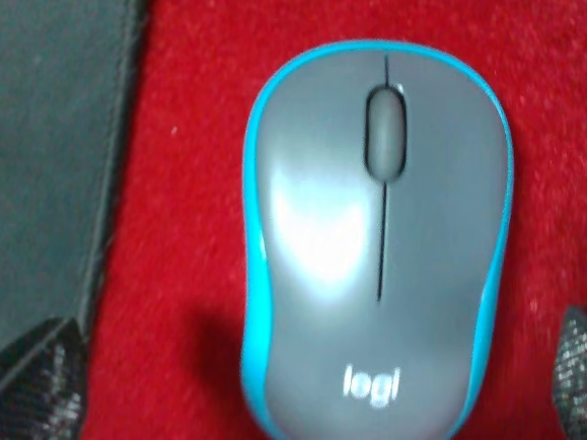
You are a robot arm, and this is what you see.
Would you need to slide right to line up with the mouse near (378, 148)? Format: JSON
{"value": true}
